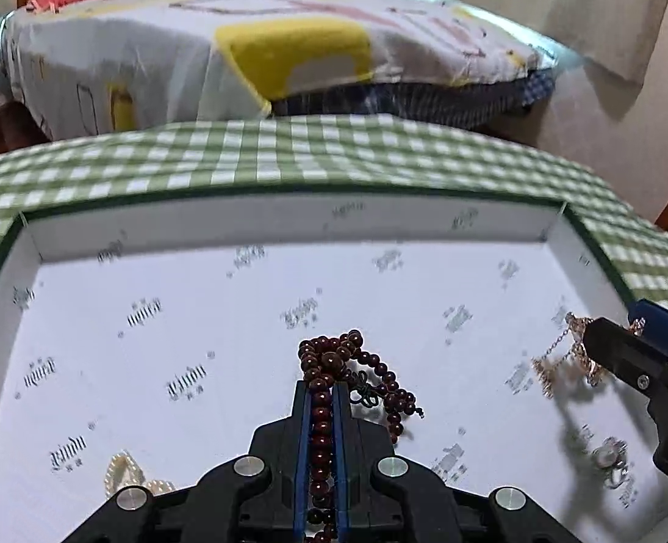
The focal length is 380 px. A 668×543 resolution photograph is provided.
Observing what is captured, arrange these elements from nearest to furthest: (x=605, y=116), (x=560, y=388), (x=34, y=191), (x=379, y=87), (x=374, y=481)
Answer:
(x=374, y=481)
(x=560, y=388)
(x=34, y=191)
(x=379, y=87)
(x=605, y=116)

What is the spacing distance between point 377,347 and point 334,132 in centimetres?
23.1

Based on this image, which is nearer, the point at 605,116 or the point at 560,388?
the point at 560,388

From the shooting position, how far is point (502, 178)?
338 millimetres

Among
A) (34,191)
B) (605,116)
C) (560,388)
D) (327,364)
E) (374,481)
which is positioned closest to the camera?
(374,481)

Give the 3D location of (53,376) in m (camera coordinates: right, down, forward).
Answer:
(-0.120, 0.043, 0.124)

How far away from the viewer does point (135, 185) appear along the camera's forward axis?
21.7 centimetres

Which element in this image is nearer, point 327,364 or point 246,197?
point 327,364

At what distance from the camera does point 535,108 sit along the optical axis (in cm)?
130.7

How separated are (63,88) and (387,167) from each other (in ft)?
2.436

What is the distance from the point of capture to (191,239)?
181mm

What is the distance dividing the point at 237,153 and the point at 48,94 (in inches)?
33.49

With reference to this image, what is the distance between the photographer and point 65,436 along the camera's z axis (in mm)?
109

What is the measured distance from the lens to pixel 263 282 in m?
0.176

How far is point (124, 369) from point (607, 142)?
1681mm

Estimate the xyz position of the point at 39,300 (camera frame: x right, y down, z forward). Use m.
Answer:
(-0.149, 0.012, 0.148)

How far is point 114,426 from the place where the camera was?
0.117 metres

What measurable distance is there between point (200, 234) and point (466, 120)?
0.833 m

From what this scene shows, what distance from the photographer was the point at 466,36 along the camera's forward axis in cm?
80.9

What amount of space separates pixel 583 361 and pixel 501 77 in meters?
0.939

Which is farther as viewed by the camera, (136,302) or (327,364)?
(136,302)

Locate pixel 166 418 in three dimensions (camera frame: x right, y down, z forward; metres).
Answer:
(-0.064, 0.055, 0.124)

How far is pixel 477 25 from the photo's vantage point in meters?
0.978
